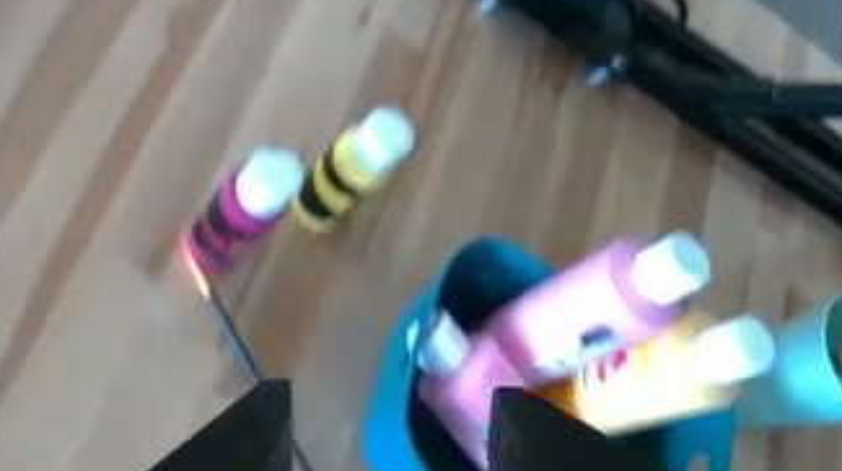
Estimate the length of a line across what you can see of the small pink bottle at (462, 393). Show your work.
Physical size ≈ 4.6 cm
Edges: (436, 415), (504, 360)
Size in the image = sqrt((504 - 436)^2 + (415 - 360)^2) = 87 px
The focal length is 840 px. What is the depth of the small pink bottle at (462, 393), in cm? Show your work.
Depth = focal length * physical size / size in the image = 840 * 4.6 / 87 = 44.4 cm
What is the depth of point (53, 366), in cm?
42.3
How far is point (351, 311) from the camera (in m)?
0.502
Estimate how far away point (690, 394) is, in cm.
41.4
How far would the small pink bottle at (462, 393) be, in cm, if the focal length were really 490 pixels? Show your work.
Depth = focal length * physical size / size in the image = 490 * 4.6 / 87 = 25.9 cm
